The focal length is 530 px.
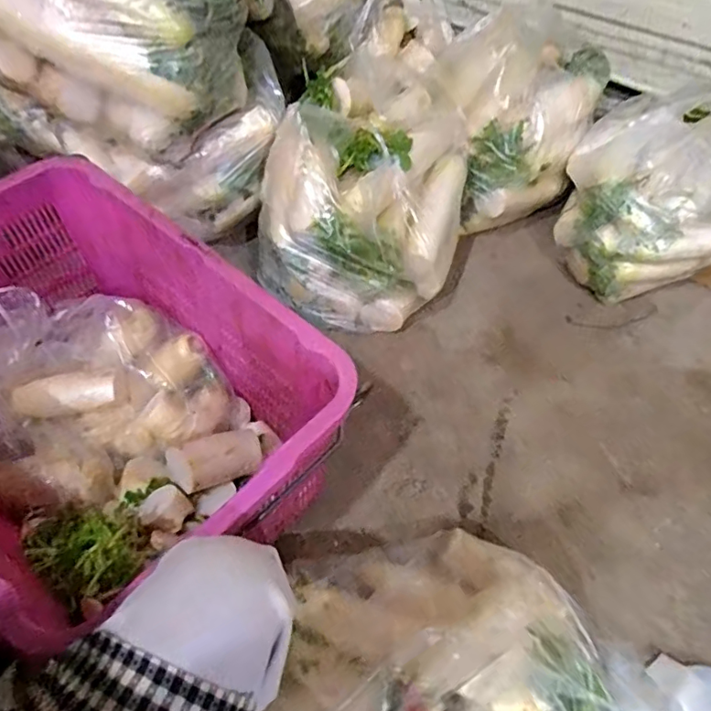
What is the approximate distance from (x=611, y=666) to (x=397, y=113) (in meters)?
0.997

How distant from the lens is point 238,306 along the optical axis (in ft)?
2.511

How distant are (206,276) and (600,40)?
50.32 inches

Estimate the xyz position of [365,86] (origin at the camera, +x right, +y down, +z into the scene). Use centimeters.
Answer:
(1.8, -48.8, 104.1)

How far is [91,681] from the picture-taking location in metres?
0.363

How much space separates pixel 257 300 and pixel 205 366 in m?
0.228

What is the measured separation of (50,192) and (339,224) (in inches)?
18.14

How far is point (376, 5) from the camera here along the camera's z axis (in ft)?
3.930

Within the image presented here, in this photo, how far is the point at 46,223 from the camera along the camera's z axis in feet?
2.898

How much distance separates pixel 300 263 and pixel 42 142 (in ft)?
2.517

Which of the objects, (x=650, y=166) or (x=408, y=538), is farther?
(x=650, y=166)

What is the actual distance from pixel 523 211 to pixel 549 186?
7.9cm

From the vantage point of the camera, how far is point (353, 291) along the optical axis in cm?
104.3

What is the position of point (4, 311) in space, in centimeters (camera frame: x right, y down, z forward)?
(-53.3, -6.3, 80.2)

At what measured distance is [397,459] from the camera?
972 millimetres

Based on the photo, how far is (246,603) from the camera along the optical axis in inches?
15.85

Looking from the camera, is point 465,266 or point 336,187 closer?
point 336,187

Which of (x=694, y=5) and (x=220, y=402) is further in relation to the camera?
(x=694, y=5)

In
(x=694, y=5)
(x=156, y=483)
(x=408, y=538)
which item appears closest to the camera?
(x=156, y=483)

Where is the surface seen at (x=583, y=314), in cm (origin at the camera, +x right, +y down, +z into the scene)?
(50.8, -8.5, 120.2)

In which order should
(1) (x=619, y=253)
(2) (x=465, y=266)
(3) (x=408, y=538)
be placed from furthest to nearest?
1. (2) (x=465, y=266)
2. (1) (x=619, y=253)
3. (3) (x=408, y=538)

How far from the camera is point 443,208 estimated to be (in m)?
1.049

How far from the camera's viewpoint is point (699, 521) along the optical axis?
3.053 feet
